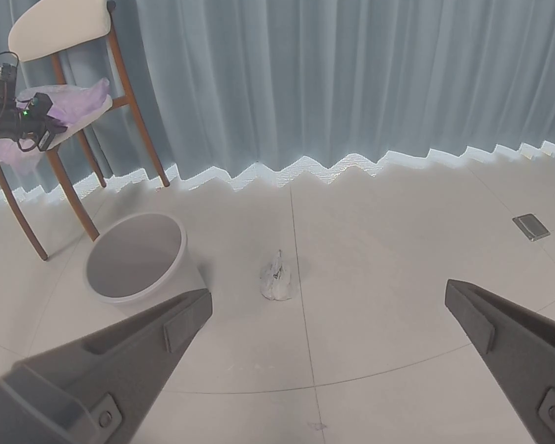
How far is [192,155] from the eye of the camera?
989mm

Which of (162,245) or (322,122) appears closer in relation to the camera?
(162,245)

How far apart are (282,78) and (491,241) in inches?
34.28

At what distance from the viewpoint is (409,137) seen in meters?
0.909

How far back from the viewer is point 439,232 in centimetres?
70.5

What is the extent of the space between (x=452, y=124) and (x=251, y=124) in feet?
2.725

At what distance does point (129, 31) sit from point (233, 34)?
34.9 centimetres

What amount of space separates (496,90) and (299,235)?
990 millimetres

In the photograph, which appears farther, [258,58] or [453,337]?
[258,58]

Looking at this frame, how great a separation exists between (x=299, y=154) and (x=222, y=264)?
531 millimetres

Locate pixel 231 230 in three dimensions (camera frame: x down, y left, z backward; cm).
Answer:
(3.0, 14.7, -84.4)

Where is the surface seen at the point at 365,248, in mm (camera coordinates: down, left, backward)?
(81, -253, -721)

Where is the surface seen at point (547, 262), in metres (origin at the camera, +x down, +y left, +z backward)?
(0.179, -0.805, -0.520)

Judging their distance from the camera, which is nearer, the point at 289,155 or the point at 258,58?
the point at 258,58

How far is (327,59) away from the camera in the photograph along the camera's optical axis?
0.681 m

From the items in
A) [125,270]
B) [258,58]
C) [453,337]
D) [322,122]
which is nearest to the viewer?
[453,337]

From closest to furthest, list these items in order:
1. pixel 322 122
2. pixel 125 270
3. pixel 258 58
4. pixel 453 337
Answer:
1. pixel 453 337
2. pixel 125 270
3. pixel 258 58
4. pixel 322 122

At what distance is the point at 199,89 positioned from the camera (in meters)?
0.827

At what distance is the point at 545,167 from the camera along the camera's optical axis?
0.796 metres

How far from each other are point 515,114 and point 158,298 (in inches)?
56.60

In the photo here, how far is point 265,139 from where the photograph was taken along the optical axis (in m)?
0.928

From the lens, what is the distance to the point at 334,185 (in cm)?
94.0

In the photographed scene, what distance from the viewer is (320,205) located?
2.863 ft
